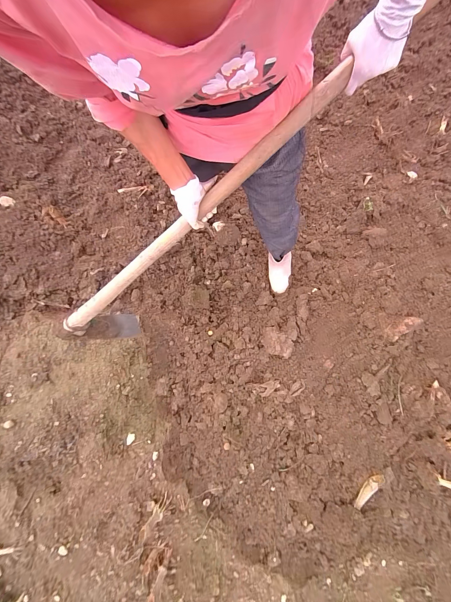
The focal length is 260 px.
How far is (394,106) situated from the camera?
1.166m

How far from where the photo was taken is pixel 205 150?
45.5cm

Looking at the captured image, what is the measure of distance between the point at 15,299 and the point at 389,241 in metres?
1.647

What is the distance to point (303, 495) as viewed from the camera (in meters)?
0.995

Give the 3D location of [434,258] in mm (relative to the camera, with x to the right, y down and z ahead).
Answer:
(979, -203, 1089)

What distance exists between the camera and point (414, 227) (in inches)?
42.89

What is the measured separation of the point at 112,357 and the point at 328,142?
141.8 cm

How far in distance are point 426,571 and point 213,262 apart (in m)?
1.407

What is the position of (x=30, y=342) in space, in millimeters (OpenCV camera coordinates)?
(-772, 147, 1148)

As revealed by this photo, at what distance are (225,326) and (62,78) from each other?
97.9 cm

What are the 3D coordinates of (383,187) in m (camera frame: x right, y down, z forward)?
(0.799, -0.578, 1.157)

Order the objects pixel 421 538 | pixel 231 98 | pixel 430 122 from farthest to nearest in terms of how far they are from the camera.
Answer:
pixel 430 122 > pixel 421 538 > pixel 231 98

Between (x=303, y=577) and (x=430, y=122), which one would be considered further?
(x=430, y=122)

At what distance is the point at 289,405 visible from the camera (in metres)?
1.057

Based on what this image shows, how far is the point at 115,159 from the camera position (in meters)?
1.222

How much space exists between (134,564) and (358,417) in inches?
36.91

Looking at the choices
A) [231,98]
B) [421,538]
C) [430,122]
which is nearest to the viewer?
[231,98]

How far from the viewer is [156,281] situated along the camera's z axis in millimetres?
1205

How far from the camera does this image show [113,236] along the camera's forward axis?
47.61 inches

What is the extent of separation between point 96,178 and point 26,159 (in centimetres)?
35.4

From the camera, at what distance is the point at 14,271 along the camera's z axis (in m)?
1.179

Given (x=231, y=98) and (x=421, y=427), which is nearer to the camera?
(x=231, y=98)

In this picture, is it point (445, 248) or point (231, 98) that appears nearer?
point (231, 98)
